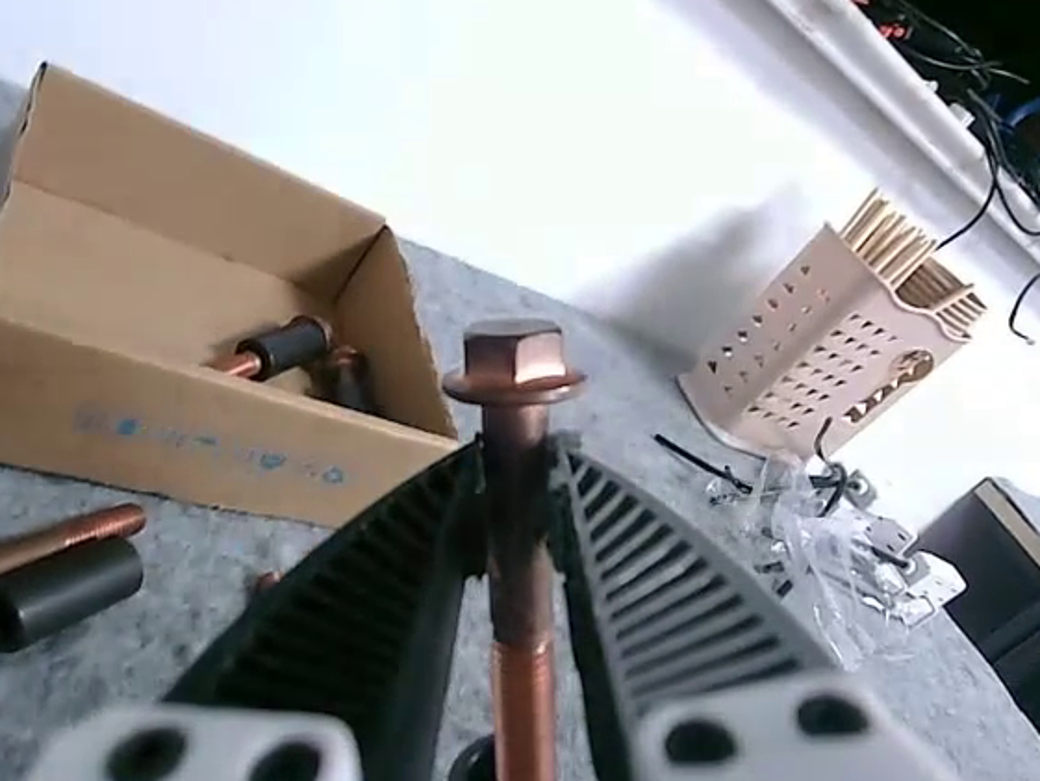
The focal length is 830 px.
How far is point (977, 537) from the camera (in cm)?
118.9
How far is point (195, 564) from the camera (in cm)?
25.1
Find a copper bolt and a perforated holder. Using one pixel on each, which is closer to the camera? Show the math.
Copper bolt: at (0, 557), depth ≈ 20.5 cm
Perforated holder: at (829, 345), depth ≈ 56.4 cm
Compare the depths: 20.5 < 56.4
Closer to the camera: copper bolt
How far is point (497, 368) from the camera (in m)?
0.118
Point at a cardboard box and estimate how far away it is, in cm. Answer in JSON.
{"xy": [136, 243], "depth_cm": 34.0}
